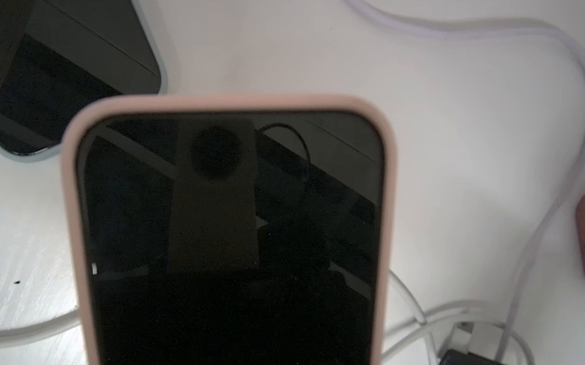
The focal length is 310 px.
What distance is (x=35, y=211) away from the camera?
4.69 inches

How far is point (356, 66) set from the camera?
17.3 cm

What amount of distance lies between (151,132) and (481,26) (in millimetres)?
203

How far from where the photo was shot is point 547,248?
244 millimetres

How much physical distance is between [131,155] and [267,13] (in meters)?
0.115

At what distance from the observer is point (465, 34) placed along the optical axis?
19.7 cm

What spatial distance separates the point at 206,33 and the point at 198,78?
0.019m

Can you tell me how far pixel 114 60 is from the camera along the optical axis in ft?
0.397

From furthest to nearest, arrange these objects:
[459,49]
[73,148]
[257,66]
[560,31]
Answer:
[560,31] → [459,49] → [257,66] → [73,148]

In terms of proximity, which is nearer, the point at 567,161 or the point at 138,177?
the point at 138,177

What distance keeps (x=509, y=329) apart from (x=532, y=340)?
0.028m

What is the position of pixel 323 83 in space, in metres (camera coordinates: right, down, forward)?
(0.014, -0.046, 0.167)

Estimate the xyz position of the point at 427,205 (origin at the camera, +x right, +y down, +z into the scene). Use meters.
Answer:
(0.080, 0.015, 0.200)

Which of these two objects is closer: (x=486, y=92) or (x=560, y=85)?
(x=486, y=92)

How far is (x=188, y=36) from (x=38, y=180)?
3.50 inches

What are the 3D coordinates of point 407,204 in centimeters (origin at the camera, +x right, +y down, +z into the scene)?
(6.6, 1.4, 19.4)

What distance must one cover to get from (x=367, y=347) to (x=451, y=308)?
0.541ft

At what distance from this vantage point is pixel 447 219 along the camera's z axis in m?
0.207

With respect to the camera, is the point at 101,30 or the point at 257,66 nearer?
the point at 101,30

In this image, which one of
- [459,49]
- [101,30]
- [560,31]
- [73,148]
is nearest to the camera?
[73,148]

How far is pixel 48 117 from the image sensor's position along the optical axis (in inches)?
4.47

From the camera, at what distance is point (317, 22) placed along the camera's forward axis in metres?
0.163

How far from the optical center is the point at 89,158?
0.060 m
